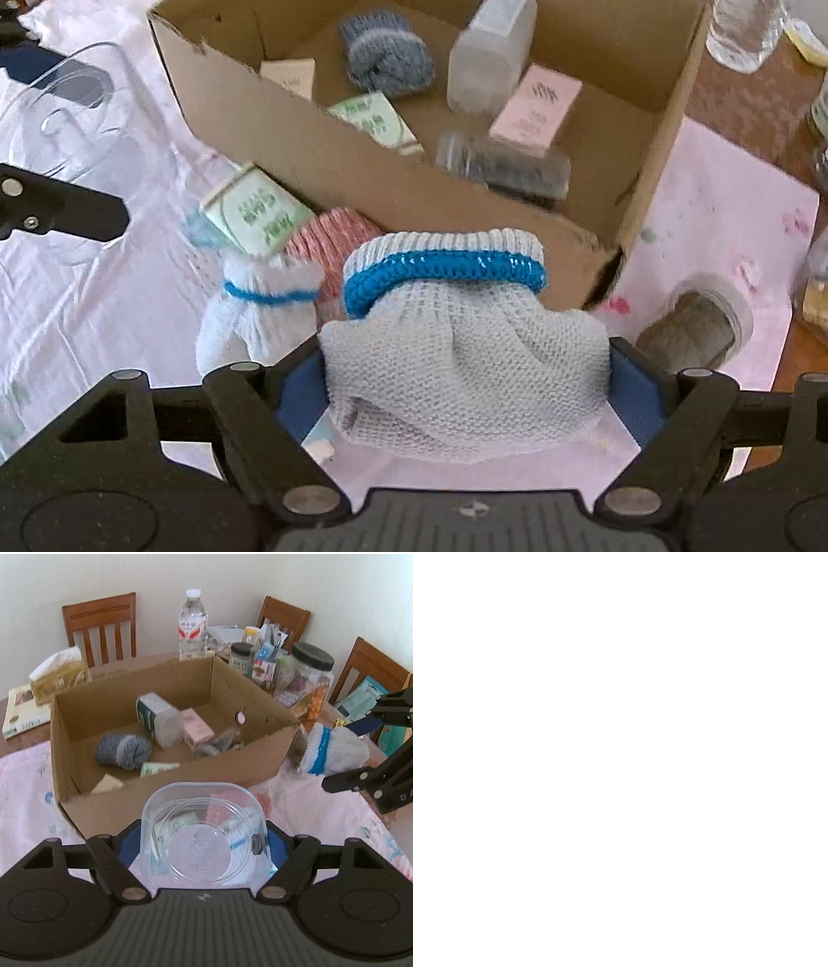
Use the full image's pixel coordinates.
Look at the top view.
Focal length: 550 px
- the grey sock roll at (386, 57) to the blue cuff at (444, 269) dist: 255 millimetres
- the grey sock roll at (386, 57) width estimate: 56 millimetres
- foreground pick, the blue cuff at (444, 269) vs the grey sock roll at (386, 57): the blue cuff
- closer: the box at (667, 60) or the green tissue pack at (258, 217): the green tissue pack
